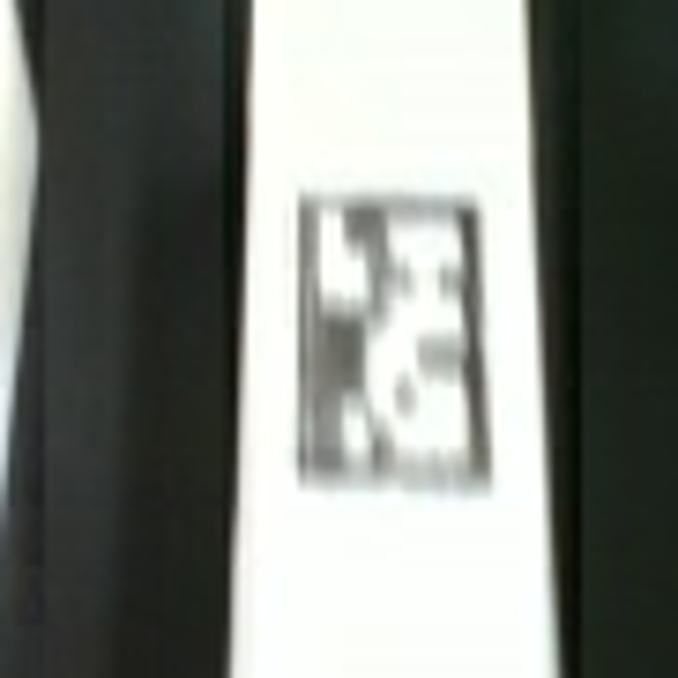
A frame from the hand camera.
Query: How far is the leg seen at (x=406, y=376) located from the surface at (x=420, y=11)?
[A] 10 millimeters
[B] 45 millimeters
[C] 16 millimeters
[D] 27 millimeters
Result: [D]
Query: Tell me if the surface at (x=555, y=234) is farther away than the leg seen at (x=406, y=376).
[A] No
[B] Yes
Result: [B]
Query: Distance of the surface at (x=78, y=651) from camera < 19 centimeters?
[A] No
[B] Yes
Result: [B]
